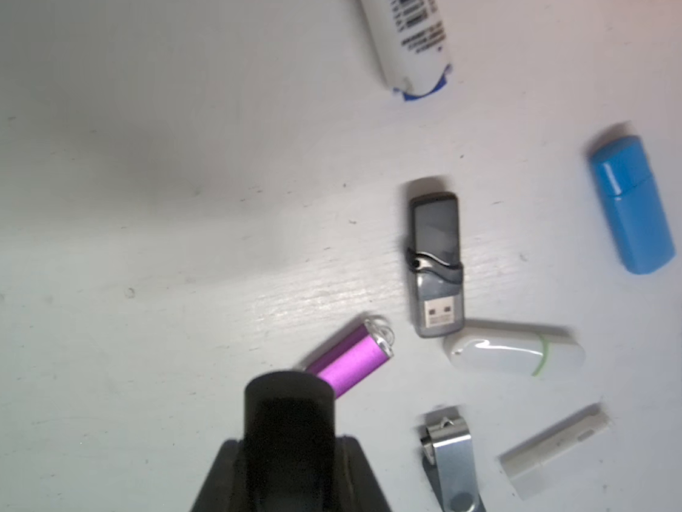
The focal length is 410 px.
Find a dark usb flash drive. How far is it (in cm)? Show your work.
Location: (433, 252)
Edges: (429, 194), (441, 335)
Size in the image = √((441 - 429)² + (335 - 194)²) = 142 px
Physical size ≈ 5.5 cm
Depth = focal length × physical size / size in the image = 410 × 5.5 / 142 = 15.9 cm
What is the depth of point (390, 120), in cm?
14.0
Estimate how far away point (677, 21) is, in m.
0.14
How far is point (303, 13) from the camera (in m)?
0.13
